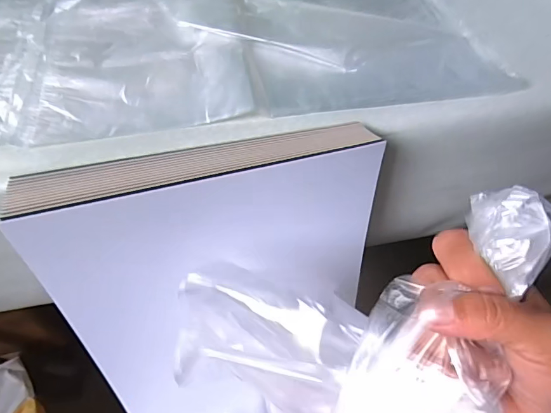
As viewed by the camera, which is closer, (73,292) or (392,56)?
(73,292)

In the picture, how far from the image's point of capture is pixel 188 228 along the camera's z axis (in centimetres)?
34.2

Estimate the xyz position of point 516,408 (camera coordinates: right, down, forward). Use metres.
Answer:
(0.117, 0.099, 0.202)

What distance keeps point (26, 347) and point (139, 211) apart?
745mm

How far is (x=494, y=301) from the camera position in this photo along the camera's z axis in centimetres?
18.3

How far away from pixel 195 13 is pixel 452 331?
36.2 cm

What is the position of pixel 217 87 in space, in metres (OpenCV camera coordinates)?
(-0.049, -0.100, 0.335)

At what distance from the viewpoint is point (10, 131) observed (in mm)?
306

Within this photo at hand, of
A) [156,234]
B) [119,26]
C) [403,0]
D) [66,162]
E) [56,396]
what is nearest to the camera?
[66,162]

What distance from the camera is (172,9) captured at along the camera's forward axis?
396 millimetres

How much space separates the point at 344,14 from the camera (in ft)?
1.351

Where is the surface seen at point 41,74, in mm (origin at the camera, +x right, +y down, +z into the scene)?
(-209, -118, 350)

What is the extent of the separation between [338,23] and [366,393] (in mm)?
338

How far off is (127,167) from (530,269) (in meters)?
0.239

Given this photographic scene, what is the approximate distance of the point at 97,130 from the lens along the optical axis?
313mm

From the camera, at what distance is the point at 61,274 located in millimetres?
285

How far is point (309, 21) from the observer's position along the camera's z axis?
1.312 ft

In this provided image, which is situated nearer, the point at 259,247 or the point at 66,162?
the point at 66,162

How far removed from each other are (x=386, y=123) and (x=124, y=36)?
0.271 metres

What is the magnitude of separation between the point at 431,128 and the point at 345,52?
103mm

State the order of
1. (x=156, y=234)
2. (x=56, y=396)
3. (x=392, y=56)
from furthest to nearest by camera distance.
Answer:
(x=56, y=396) > (x=392, y=56) > (x=156, y=234)

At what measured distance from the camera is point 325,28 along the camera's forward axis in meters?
0.391

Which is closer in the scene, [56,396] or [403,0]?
[403,0]
